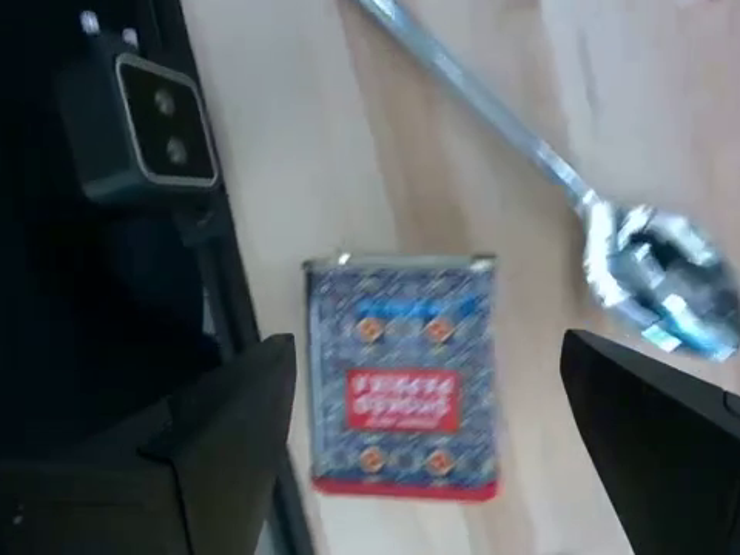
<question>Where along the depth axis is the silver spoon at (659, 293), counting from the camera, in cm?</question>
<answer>17.3 centimetres.</answer>
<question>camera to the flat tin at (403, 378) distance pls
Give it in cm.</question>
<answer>16.3 centimetres.</answer>
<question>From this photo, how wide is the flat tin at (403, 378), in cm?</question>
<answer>6.1 centimetres.</answer>
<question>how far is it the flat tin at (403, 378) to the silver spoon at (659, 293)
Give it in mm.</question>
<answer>94 millimetres.</answer>
